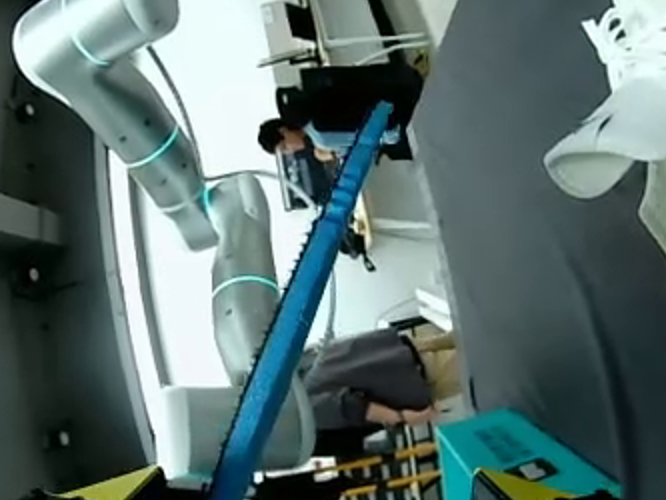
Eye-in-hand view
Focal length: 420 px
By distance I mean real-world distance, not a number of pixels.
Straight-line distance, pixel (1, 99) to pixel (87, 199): 1.24 m.
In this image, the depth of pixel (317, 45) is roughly 3.02 m.
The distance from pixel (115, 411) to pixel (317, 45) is 3.22 m.
